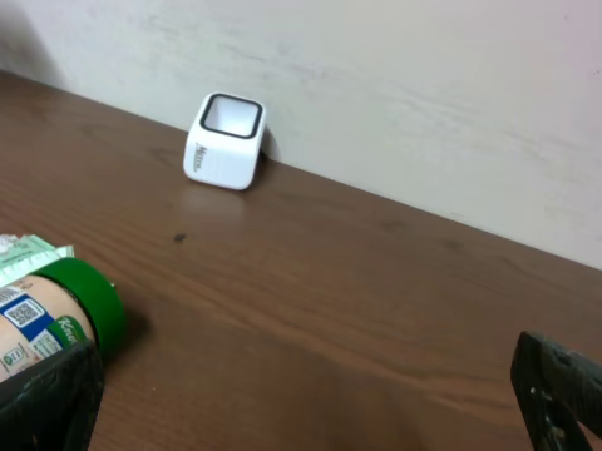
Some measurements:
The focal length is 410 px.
Query: i need the depth for the jar
Reply in plain English.
Result: Measured from the camera, the jar is 0.221 meters away.
Query: What lateral offset do the fingertips have to make up to be aligned with the jar? Reply in plain English.
Result: The off-center distance of the jar from the gripper centerline is 0.133 meters left.
